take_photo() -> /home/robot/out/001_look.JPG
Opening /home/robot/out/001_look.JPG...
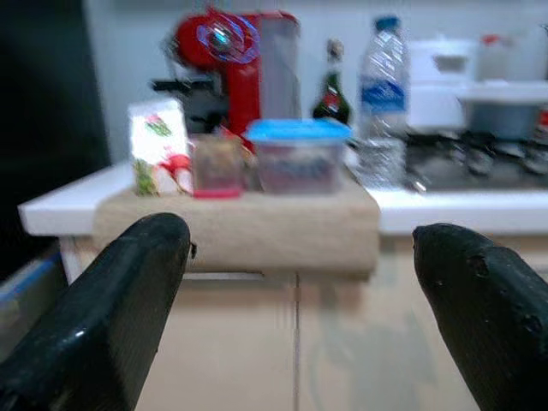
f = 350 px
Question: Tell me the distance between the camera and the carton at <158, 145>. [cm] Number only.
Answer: 41.6

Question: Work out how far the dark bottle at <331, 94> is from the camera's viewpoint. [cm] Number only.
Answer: 77.0

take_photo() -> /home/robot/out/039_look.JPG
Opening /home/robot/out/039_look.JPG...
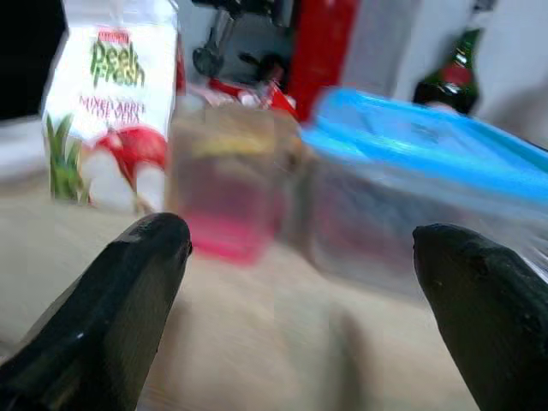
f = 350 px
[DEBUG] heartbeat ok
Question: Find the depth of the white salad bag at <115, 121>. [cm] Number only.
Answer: 19.2

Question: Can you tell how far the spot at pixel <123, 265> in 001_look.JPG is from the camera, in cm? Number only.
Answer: 6.7

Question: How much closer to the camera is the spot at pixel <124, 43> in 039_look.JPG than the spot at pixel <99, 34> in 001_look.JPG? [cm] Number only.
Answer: 68.3

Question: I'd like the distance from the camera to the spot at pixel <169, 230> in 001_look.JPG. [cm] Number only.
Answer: 8.6

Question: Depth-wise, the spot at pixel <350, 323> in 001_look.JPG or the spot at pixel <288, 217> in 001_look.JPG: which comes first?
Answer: spot at pixel <288, 217> in 001_look.JPG

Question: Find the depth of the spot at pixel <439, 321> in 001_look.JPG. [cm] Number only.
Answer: 9.0

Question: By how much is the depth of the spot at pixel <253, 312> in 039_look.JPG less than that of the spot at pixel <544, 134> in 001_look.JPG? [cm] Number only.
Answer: 54.6

